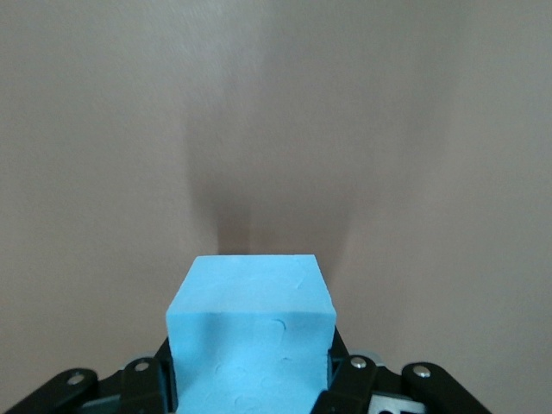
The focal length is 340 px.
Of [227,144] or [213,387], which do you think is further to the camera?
[227,144]

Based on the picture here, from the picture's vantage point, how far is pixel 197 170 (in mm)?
191

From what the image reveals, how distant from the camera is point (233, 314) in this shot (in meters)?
0.115

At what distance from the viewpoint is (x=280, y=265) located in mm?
155

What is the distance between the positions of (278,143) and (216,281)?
8.9 cm

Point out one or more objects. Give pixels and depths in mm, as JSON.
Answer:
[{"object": "light blue block", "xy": [249, 341], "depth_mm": 117}]

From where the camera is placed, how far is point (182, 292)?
0.129 meters

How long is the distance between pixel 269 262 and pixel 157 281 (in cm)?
8.8

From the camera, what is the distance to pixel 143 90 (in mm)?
180

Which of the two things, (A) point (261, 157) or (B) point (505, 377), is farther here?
(B) point (505, 377)

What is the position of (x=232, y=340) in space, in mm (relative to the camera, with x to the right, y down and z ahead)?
(-16, 46, 116)

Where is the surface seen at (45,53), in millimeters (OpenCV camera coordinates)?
(-123, -82, 174)

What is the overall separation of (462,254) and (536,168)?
0.219ft

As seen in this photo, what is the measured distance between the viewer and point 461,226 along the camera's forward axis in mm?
206

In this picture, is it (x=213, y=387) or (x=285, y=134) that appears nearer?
(x=213, y=387)

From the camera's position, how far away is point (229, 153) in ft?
0.623

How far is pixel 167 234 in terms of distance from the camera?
0.653 ft

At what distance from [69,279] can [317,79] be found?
0.620 feet
